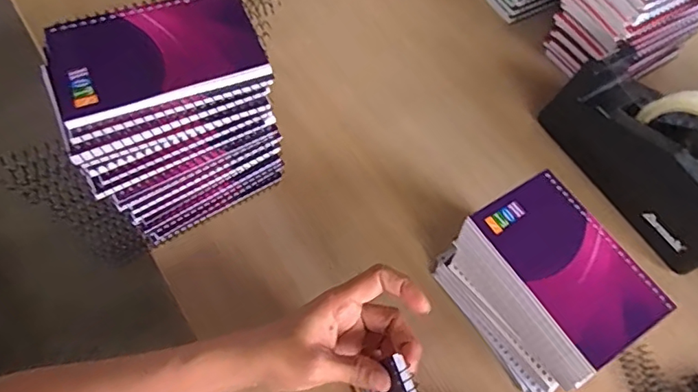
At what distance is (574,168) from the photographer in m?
0.542

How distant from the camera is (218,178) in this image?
42.9cm

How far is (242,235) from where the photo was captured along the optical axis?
18.62 inches

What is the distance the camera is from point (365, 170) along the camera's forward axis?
513 millimetres

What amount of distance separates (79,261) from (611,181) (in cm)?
157.1

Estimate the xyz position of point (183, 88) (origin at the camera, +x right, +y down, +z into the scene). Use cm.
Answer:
(-10.4, -6.8, 32.3)

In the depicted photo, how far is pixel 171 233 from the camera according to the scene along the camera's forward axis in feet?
1.503

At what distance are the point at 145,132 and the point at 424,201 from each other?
27.7cm

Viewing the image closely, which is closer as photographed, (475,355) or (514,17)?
(475,355)

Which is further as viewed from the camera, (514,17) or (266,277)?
(514,17)

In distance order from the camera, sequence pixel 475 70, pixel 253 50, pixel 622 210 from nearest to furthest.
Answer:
pixel 253 50, pixel 622 210, pixel 475 70

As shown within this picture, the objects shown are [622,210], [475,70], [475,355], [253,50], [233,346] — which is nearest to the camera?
[253,50]

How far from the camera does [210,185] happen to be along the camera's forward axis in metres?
0.431

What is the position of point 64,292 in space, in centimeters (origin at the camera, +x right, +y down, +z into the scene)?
(-88.4, 29.9, 158.8)

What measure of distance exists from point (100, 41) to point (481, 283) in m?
0.326

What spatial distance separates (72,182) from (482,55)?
452 mm

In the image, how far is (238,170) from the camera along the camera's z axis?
1.428 feet

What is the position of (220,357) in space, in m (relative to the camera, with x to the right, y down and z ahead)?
(-0.090, 0.113, 0.361)

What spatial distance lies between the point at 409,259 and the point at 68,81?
30.7 cm

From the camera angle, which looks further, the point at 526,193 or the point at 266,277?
the point at 266,277

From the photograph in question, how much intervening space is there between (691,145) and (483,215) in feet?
0.680

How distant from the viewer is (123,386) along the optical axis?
0.358 metres

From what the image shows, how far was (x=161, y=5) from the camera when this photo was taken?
35.4 cm
